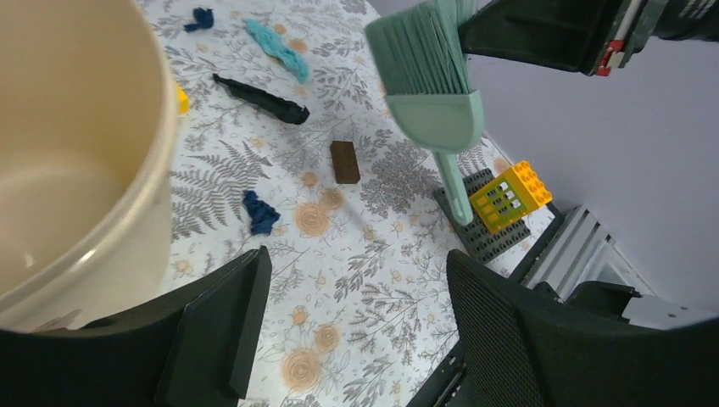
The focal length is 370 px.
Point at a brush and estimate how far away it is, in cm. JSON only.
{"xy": [413, 37], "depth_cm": 24.7}
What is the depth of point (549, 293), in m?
0.542
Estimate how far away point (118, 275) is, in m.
0.200
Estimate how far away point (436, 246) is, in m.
0.509
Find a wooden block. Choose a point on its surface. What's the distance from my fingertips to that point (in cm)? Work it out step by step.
Where the fingertips would meet: pixel (355, 253), depth ≈ 14.9 cm
Wooden block: pixel (340, 147), depth ≈ 49.8 cm
Forward = object depth - fingertip depth = 49.8 - 14.9 = 34.9 cm
Right of the fingertips ≈ -2.6 cm
Down from the fingertips ≈ -10.0 cm
Straight-line distance = sqrt(forward^2 + right^2 + down^2) = sqrt(34.9^2 + (-2.6)^2 + (-10.0)^2) = 36.4 cm
